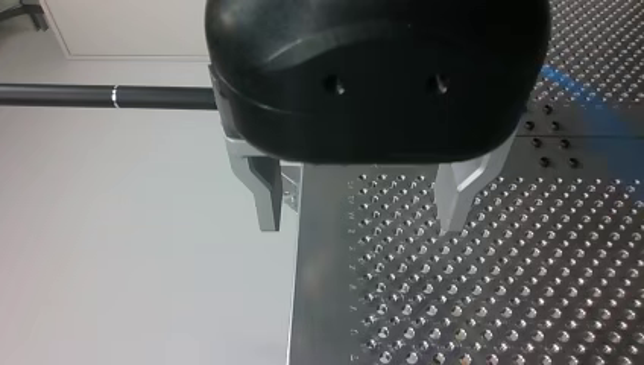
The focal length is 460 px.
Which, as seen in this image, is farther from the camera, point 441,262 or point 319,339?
point 441,262

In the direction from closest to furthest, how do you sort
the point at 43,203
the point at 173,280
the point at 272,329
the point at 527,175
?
1. the point at 527,175
2. the point at 272,329
3. the point at 173,280
4. the point at 43,203

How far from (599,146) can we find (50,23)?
6.221 feet

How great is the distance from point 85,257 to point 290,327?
106.7 centimetres

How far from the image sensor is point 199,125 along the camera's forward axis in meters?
1.62

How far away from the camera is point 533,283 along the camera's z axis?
39.5cm

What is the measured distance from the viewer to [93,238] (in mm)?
1279

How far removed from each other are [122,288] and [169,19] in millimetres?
1044

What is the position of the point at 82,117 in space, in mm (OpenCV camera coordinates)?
(-856, -277, 1624)

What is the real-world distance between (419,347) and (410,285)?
0.05 meters

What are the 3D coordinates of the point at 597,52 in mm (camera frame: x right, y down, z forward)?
(372, -199, 637)

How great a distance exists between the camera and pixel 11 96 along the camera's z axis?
61.7 centimetres

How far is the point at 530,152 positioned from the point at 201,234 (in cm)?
100.0

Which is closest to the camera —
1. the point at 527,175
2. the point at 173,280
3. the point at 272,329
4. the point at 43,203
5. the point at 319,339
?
the point at 319,339

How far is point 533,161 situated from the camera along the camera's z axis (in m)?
0.49

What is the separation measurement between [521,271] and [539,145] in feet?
0.57

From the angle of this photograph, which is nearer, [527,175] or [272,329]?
[527,175]

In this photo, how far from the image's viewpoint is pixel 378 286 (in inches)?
15.46

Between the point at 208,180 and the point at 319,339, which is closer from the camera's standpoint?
the point at 319,339

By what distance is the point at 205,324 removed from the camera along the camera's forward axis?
3.674 feet

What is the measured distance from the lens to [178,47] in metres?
1.80

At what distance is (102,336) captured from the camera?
1.09 metres

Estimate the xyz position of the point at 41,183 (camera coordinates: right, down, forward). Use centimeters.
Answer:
(-87.0, -4.2, 141.2)
